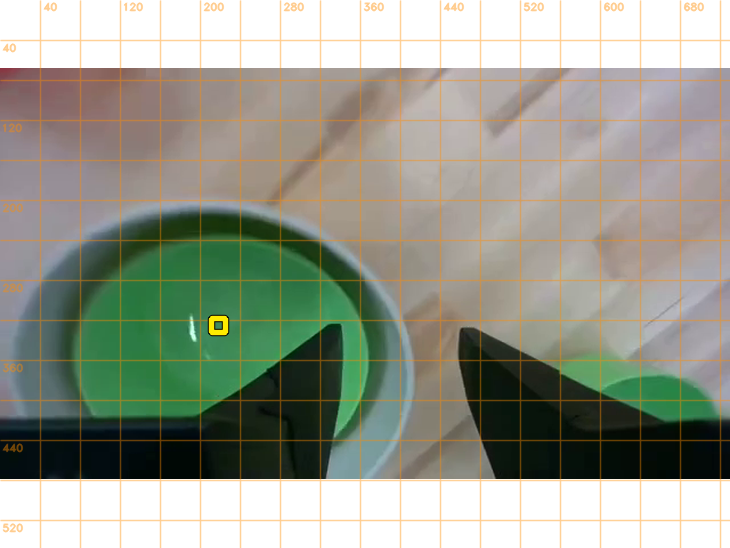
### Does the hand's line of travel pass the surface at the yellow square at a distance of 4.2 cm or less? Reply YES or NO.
NO

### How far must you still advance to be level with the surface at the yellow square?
8.4 cm

